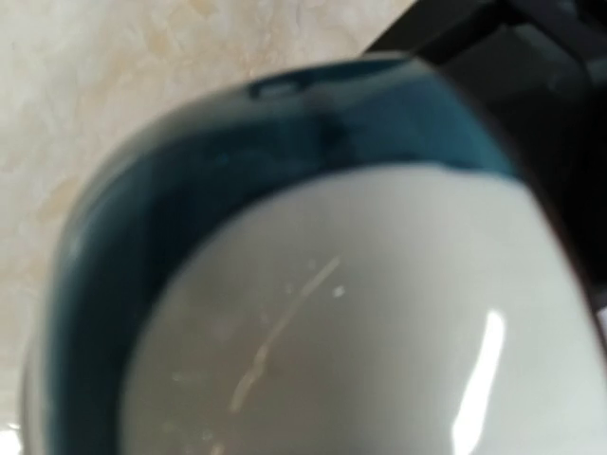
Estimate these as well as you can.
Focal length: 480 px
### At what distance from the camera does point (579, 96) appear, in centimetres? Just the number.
7.8

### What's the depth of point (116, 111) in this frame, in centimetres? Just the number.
23.6

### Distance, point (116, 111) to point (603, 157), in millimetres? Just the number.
219

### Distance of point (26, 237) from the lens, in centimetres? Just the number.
21.7

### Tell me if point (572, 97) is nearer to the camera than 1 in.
no

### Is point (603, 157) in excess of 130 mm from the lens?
no

